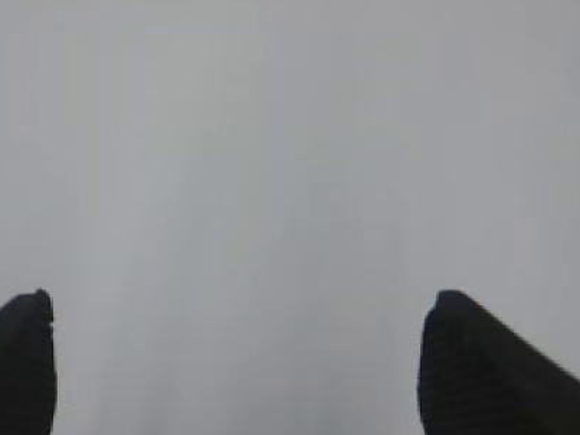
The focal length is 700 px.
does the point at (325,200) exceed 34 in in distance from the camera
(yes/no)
No.
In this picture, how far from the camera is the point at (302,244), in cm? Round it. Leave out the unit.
36
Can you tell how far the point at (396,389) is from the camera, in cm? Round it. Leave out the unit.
33
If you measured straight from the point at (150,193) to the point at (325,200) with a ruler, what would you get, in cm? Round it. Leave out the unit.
9
